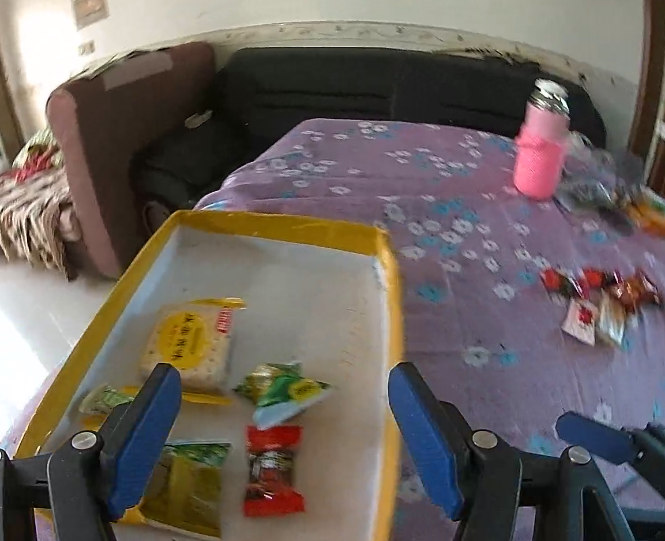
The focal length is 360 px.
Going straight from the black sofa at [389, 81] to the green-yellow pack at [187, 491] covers 159.9 cm.
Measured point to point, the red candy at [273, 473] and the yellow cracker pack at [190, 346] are 11.4 cm apart.
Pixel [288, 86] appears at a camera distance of 148.0 cm.
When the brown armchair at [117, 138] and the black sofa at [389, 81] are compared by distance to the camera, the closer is the brown armchair.
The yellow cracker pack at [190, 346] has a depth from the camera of 24.7 cm.
